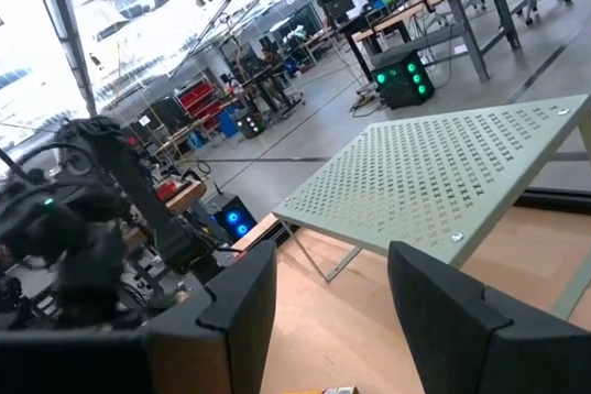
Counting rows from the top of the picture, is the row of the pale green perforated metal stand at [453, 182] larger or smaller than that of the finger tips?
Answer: Smaller.
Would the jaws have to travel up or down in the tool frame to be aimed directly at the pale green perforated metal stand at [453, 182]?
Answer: Down.
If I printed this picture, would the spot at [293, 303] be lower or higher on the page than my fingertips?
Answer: Lower.
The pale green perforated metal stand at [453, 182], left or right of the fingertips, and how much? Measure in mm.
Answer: 129 mm to the right.
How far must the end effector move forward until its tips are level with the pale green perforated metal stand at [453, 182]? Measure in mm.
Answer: 221 mm.
